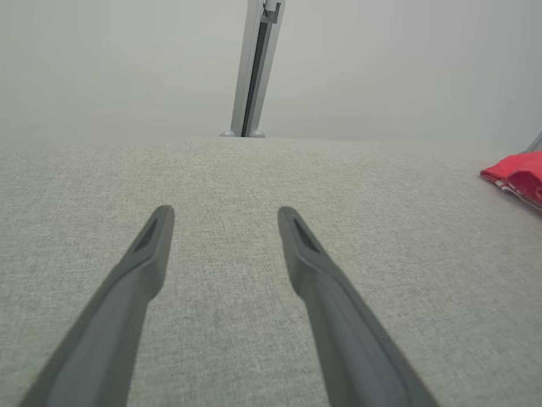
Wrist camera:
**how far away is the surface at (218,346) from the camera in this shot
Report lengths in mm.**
Approximately 139 mm.

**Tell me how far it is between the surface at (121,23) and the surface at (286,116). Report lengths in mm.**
They're about 402 mm apart.

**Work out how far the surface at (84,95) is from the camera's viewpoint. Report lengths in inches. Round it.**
Its depth is about 20 in.

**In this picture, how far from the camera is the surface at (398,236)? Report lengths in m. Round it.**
It's roughly 0.24 m from the lens.

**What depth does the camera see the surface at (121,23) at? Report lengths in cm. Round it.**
Approximately 45 cm.

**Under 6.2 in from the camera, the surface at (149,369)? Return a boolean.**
True

